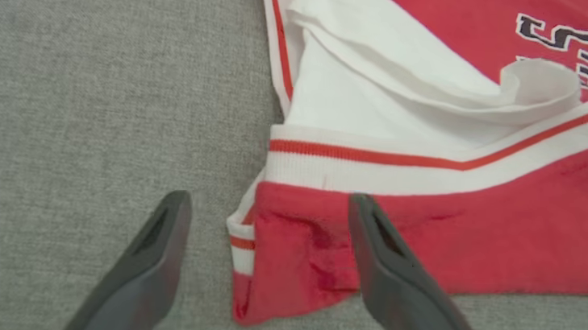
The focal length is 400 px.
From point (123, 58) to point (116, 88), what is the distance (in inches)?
0.54

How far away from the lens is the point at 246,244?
0.124 meters

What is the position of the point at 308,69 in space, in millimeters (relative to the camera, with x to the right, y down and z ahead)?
(5, -35, 146)

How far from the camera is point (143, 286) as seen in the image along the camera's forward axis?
0.240ft

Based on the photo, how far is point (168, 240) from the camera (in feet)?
0.277

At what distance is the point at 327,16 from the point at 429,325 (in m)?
0.126

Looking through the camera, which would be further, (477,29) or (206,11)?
(477,29)

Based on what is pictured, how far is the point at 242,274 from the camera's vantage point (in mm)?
122

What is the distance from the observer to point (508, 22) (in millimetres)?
225

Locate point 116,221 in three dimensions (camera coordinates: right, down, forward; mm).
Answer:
(-56, 18, 119)

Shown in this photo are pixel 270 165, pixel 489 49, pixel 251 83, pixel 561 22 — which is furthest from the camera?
pixel 561 22

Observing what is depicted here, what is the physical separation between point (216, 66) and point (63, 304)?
9.9cm

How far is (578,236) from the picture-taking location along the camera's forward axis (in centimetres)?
17.4

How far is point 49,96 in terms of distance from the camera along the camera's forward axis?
0.415 ft

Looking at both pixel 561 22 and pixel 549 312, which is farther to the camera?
pixel 561 22

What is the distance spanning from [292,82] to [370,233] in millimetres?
80

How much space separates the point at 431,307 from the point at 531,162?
0.126 meters

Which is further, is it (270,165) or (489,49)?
(489,49)

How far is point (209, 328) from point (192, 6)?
0.125 metres

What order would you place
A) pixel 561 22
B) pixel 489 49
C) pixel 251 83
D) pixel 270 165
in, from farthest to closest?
pixel 561 22 → pixel 489 49 → pixel 251 83 → pixel 270 165

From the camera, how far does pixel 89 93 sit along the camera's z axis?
131mm

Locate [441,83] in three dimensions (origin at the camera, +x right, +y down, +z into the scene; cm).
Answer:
(5.7, -3.2, 16.0)

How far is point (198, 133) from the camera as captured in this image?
139mm
